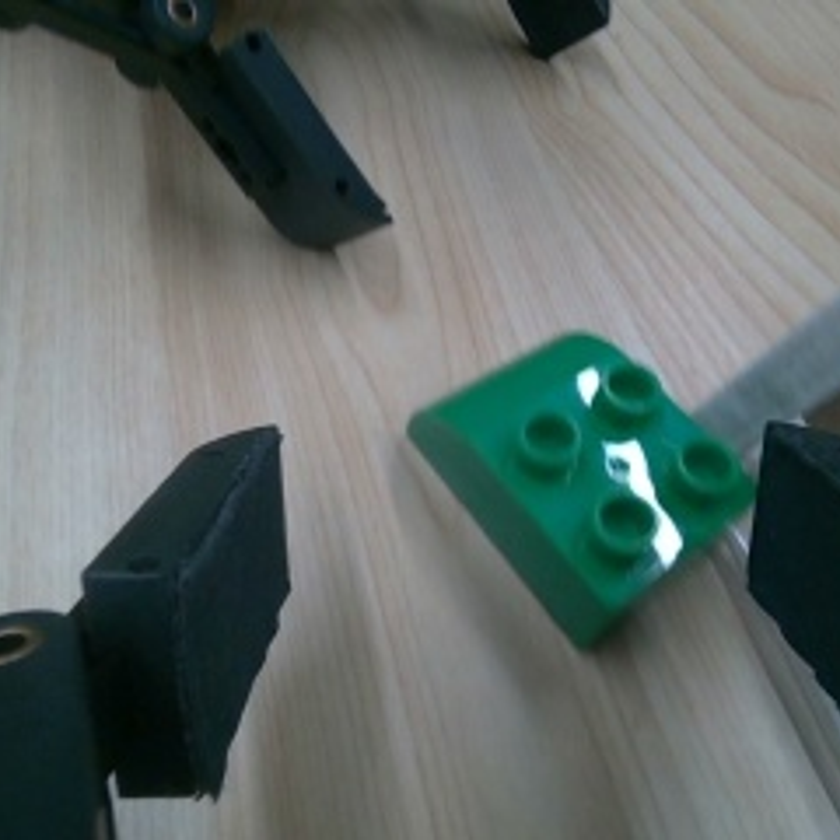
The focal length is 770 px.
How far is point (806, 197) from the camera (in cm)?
18.2
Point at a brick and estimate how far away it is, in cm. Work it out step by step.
Location: (589, 481)
Edges: (507, 365), (671, 570)
Size in pixels = sqrt((671 - 507)^2 + (570 - 365)^2) = 263 px
Physical size ≈ 4.1 cm
Distance = focal length * physical size / size in pixels = 770 * 4.1 / 263 = 12.0 cm
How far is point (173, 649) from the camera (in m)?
0.063
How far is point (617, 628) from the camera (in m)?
0.119
